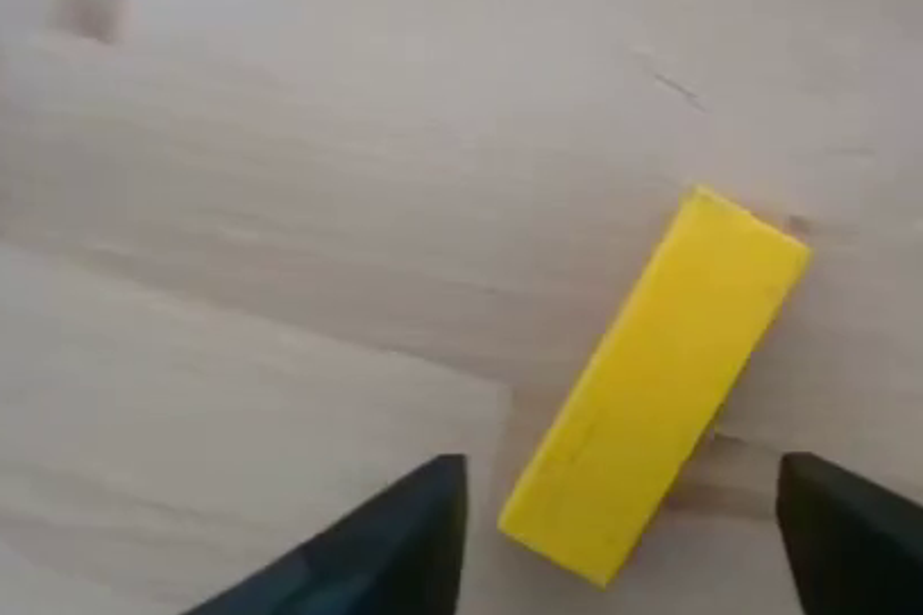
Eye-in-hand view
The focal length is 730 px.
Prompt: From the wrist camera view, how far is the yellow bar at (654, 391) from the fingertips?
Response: 0.8 in.

